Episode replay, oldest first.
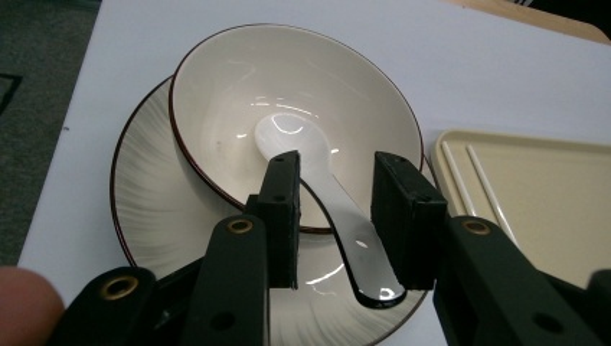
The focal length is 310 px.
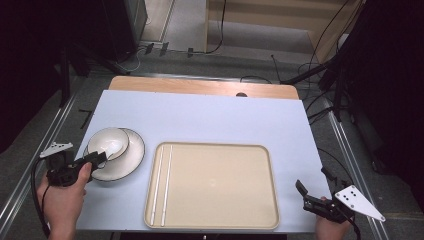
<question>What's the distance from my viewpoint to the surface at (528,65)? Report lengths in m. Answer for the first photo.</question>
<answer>0.387</answer>
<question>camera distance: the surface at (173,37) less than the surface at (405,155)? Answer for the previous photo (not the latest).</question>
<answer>no</answer>
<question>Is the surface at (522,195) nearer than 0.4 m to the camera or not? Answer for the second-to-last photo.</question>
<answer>yes</answer>
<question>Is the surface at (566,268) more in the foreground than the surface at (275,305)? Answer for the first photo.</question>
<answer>no</answer>
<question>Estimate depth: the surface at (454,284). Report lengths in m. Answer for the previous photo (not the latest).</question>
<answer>0.071</answer>
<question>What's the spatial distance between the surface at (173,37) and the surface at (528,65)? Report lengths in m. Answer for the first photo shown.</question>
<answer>0.408</answer>
